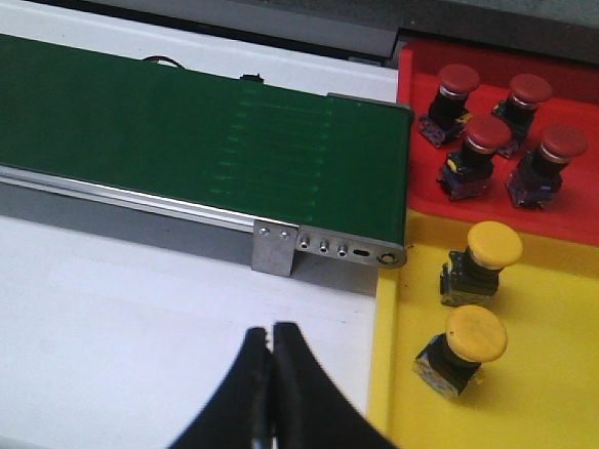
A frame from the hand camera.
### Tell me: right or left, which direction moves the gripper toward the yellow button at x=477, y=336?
right

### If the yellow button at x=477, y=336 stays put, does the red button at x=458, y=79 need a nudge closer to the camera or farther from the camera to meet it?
closer

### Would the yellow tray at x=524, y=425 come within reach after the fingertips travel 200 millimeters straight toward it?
no

